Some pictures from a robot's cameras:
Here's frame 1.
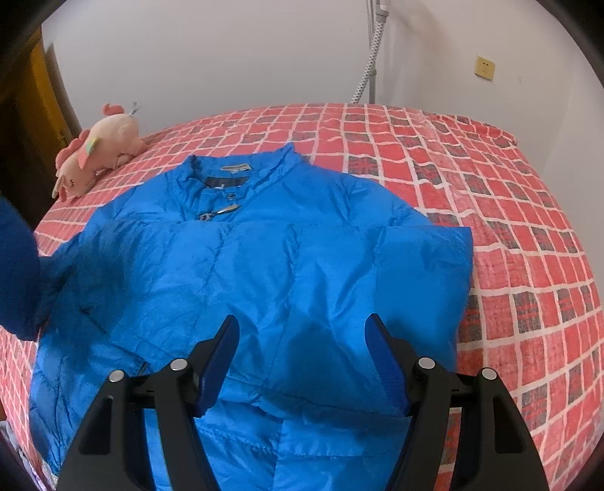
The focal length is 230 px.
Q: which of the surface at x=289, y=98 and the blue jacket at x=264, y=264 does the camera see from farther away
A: surface at x=289, y=98
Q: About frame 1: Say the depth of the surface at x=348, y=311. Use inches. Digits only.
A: 6.5
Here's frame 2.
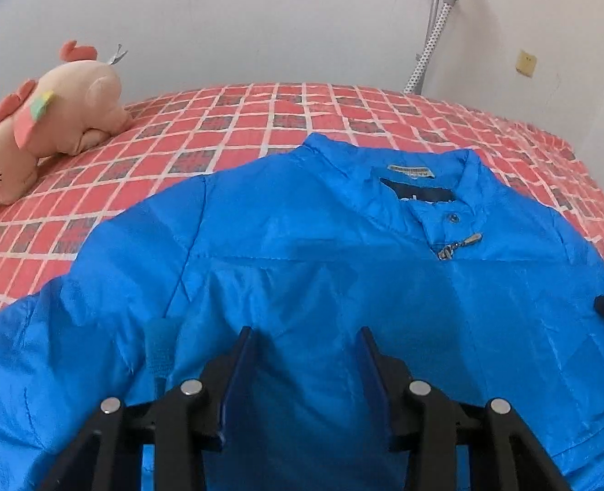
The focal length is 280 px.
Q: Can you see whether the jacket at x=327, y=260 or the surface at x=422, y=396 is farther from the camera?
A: jacket at x=327, y=260
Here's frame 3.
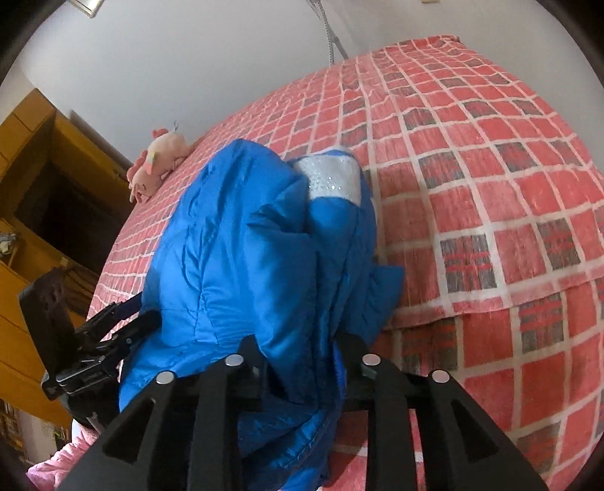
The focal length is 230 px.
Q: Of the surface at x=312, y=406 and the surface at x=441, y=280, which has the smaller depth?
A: surface at x=312, y=406
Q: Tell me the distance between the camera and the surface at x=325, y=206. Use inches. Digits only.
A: 4.7
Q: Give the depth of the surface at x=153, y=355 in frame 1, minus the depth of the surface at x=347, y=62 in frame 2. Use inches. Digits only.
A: -22.8
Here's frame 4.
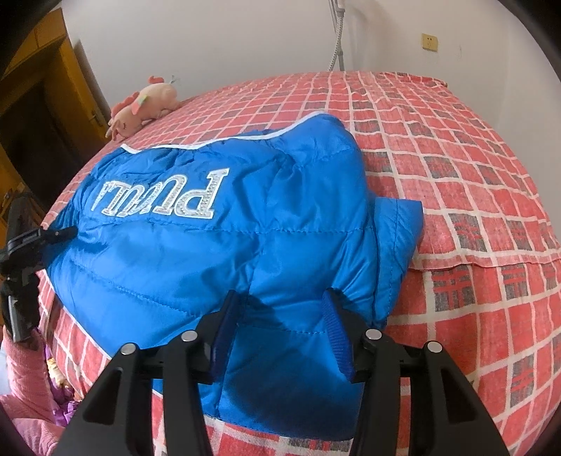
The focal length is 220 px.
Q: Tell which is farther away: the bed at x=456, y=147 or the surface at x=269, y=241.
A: bed at x=456, y=147
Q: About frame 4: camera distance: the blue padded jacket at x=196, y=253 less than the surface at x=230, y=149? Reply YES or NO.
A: YES.
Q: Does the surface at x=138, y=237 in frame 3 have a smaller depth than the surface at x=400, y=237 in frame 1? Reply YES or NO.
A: NO.
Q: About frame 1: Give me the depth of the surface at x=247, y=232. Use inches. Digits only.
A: 8.1
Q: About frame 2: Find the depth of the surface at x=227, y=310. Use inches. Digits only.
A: 4.9
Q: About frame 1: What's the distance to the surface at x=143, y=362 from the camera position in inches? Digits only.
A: 5.8
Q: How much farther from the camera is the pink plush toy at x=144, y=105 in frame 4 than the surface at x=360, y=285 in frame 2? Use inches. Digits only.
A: 16.6
